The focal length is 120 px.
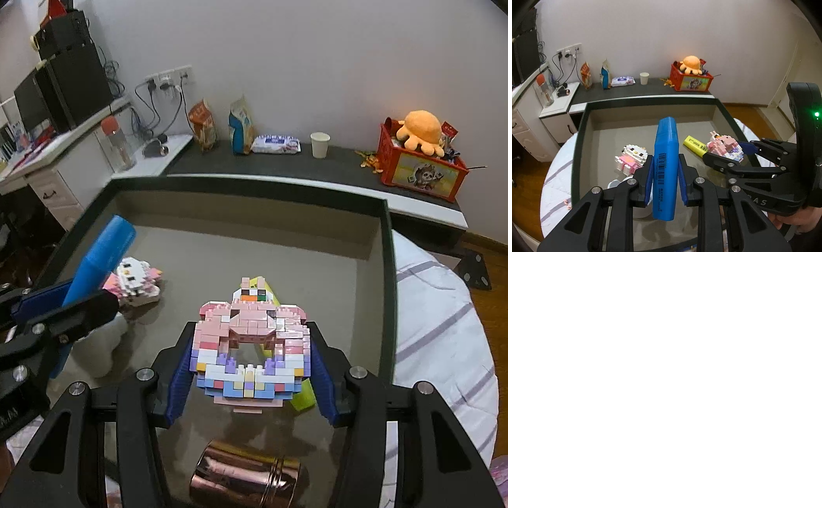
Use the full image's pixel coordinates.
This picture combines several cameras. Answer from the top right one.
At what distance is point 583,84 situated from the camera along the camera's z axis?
2.768 feet

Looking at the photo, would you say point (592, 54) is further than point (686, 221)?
Yes

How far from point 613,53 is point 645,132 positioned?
87.4cm

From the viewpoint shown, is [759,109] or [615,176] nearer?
[615,176]

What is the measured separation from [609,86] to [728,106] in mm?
1697

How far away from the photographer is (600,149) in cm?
18.9

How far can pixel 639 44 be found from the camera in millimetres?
763

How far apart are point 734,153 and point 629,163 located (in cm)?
14.2

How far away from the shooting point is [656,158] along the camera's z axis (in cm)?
10.6

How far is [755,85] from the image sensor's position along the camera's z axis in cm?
144.1

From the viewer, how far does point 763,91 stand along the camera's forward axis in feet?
5.290

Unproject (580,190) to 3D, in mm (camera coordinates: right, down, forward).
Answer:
(-107, 81, 110)

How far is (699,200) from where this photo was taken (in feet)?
0.205

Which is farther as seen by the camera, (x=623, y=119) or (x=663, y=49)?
(x=663, y=49)

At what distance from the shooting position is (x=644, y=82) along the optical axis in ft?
3.008

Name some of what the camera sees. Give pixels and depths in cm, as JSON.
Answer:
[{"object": "dark-rimmed tray", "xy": [647, 100], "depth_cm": 21.6}, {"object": "blue marker", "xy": [666, 164], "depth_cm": 9.8}]

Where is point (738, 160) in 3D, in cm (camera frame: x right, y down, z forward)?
(10.0, 4.4, 13.4)

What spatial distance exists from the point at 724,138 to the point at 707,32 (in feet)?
3.661
